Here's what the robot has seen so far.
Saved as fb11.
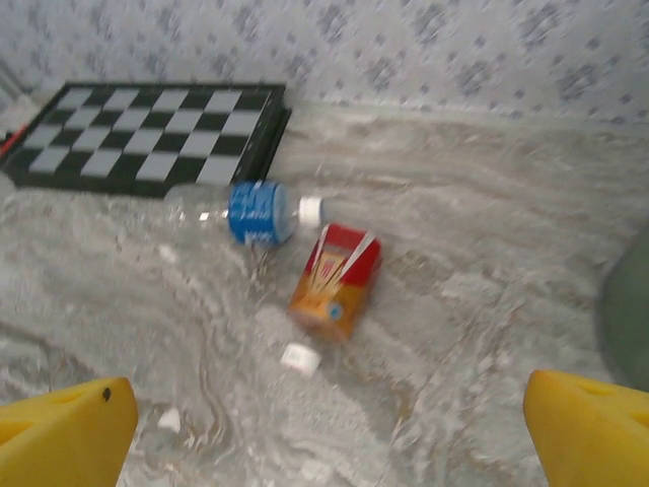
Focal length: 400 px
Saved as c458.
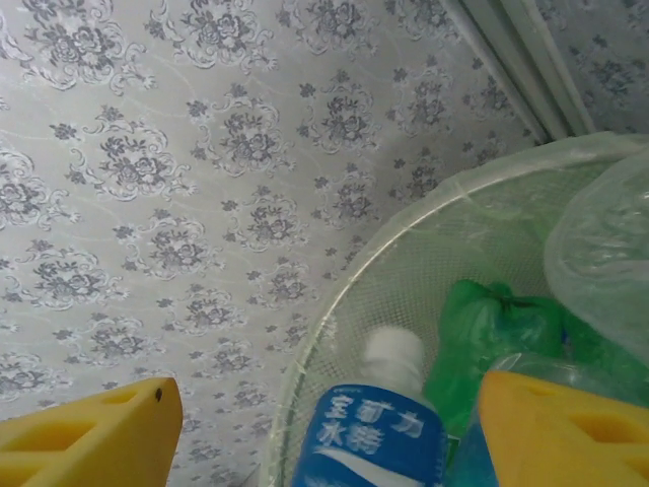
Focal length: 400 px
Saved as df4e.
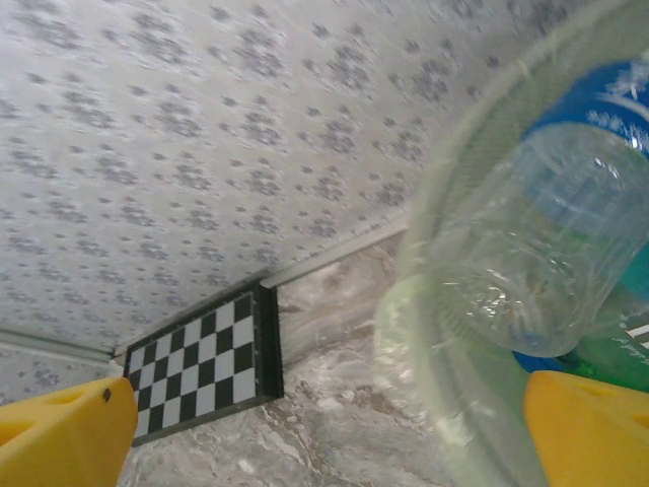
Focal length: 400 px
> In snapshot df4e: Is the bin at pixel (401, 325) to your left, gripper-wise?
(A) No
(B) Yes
A
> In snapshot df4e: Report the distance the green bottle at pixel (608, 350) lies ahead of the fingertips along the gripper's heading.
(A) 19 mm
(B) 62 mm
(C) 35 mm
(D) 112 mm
B
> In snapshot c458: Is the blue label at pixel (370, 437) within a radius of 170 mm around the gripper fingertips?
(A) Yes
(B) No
A
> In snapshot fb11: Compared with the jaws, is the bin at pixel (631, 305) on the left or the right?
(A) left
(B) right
B
